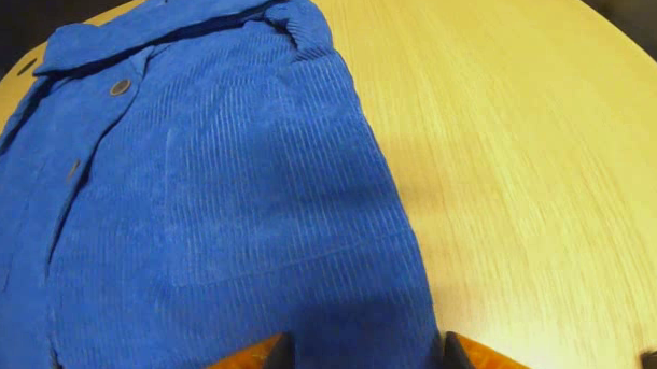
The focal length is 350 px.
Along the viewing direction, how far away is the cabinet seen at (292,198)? Cabinet not visible.
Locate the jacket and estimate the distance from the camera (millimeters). (206,221), 174 mm
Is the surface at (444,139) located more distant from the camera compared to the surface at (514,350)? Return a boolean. True
